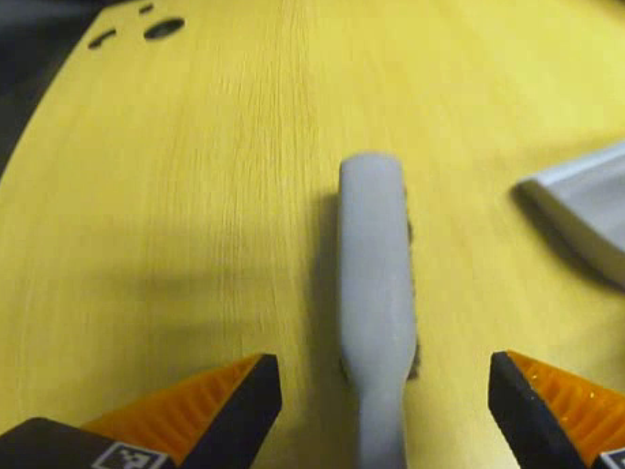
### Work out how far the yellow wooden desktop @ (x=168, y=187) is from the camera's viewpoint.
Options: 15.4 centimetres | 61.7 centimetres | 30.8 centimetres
30.8 centimetres

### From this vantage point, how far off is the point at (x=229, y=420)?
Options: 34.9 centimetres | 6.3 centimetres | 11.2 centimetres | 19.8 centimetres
11.2 centimetres

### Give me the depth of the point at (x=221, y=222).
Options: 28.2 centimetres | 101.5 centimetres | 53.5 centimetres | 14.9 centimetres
28.2 centimetres

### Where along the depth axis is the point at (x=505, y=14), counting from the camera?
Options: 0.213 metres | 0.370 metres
0.370 metres

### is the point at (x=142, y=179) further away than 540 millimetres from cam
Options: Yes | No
No

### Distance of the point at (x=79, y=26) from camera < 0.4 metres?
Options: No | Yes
No

